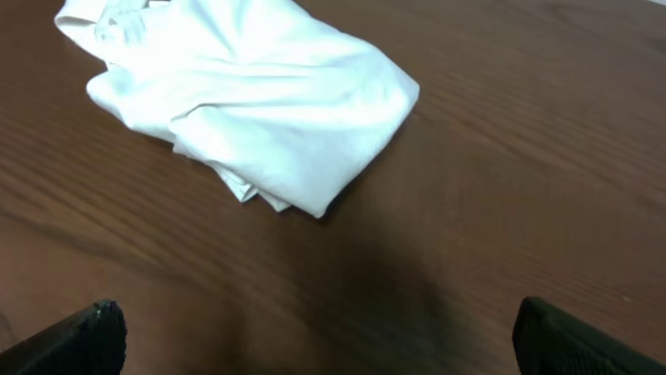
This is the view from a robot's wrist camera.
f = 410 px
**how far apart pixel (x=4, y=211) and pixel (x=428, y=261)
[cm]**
23.5

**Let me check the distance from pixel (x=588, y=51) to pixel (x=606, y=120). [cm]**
10.2

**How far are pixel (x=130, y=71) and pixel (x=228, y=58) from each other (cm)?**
5.9

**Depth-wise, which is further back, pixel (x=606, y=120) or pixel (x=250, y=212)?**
pixel (x=606, y=120)

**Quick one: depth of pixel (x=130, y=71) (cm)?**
23.8

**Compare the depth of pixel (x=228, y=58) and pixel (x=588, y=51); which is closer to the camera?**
pixel (x=228, y=58)

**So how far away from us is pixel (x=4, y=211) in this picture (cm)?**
21.1

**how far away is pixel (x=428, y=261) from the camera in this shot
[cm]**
23.9

